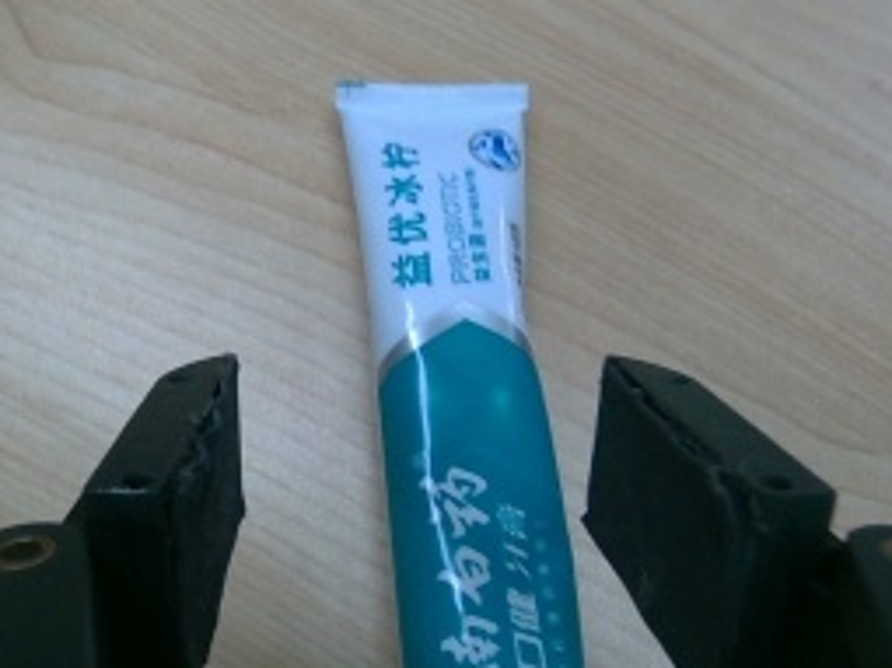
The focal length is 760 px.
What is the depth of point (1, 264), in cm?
17.5
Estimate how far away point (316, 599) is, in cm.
15.4
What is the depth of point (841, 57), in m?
0.201
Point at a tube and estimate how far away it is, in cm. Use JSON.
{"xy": [446, 295], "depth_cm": 15.5}
